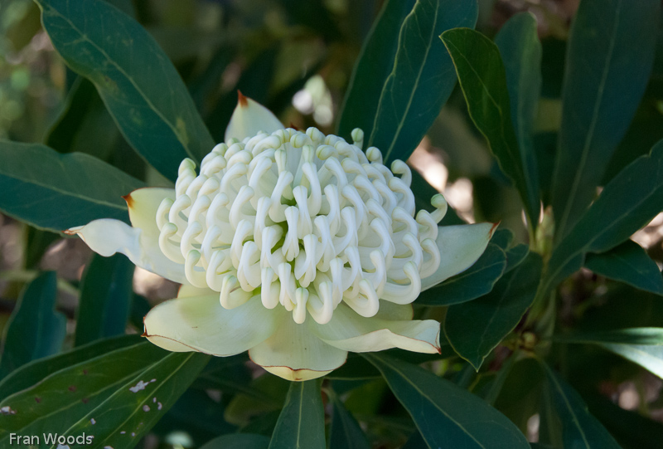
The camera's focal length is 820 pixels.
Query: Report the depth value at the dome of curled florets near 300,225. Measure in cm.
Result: Approximately 25.6 centimeters
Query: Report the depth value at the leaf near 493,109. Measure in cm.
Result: Approximately 28.3 centimeters
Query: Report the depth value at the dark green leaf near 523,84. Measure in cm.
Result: Approximately 32.6 centimeters
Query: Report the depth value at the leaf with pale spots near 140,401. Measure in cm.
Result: Approximately 26.9 centimeters
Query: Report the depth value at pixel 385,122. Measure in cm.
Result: Approximately 30.0 centimeters
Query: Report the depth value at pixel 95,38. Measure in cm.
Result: Approximately 29.3 centimeters
